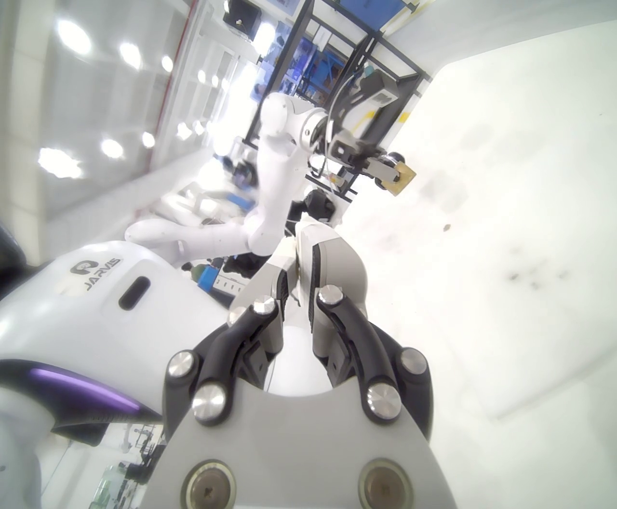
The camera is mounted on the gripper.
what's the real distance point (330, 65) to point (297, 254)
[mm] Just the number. 4956
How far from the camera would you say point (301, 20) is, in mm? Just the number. 1085
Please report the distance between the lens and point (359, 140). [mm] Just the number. 368
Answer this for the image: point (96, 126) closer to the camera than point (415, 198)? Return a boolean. false
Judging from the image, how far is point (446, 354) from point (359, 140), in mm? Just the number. 334
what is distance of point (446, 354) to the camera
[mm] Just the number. 288
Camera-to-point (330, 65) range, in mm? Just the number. 3923
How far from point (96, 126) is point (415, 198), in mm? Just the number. 4847
